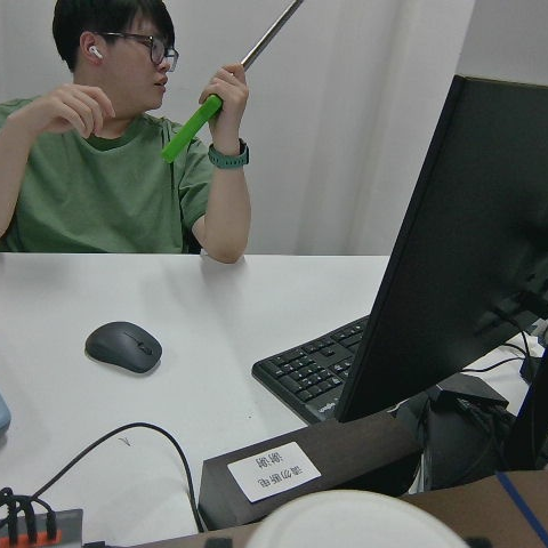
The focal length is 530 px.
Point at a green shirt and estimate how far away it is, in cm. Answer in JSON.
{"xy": [97, 194], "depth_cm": 101.6}
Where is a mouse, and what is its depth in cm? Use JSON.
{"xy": [118, 343], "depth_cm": 71.4}
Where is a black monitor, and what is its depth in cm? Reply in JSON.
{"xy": [529, 162], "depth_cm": 45.9}
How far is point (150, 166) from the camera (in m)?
1.057
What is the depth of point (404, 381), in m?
0.521
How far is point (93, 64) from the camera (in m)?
0.948
